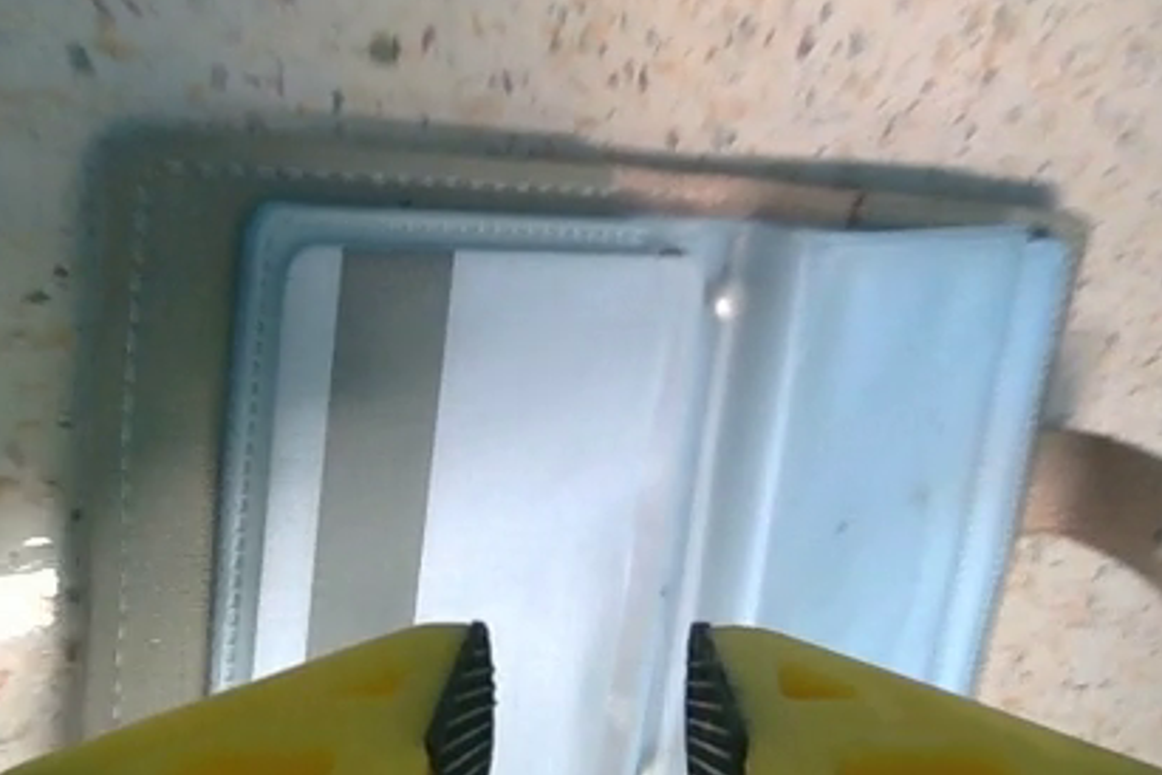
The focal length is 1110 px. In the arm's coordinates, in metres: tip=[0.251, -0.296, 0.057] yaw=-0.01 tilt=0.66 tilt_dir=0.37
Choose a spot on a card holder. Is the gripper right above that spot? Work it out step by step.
Card holder: pixel (886, 420)
Spot straight below the gripper: (401, 522)
Gap right in the picture ≈ 0.077 m
Gap up in the picture ≈ -0.004 m
Picture right, in the arm's axes = (cos(yaw), sin(yaw)) = (cos(-0.01), sin(-0.01)) = (1.000, -0.010)
Picture up, in the arm's axes = (-sin(yaw), cos(yaw)) = (0.010, 1.000)
Move = gap right × picture right + gap up × picture up = 0.077 × (1.000, -0.010) + (-0.004) × (0.010, 1.000) = (0.077, -0.005) m
Target = tip + move = (0.251, -0.296) + (0.077, -0.005) = (0.328, -0.301) m
Length of the move = √(0.077² + (-0.005)²) = 0.077 m
Lined up (within 0.02 m)? 0.077 ≥ 0.02, so no
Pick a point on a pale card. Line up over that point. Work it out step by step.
Pale card: pixel (493, 451)
Spot straight below the gripper: (401, 522)
Gap right in the picture ≈ 0.012 m
Gap up in the picture ≈ 0.005 m
Picture right, in the arm's axes = (cos(yaw), sin(yaw)) = (cos(-0.01), sin(-0.01)) = (1.000, -0.010)
Picture up, in the arm's axes = (-sin(yaw), cos(yaw)) = (0.010, 1.000)
Move = gap right × picture right + gap up × picture up = 0.012 × (1.000, -0.010) + 0.005 × (0.010, 1.000) = (0.012, 0.005) m
Target = tip + move = (0.251, -0.296) + (0.012, 0.005) = (0.263, -0.291) m
Length of the move = √(0.012² + 0.005²) = 0.013 m
Lined up to begin with (within 0.02 m)? 0.013 < 0.02, so yes
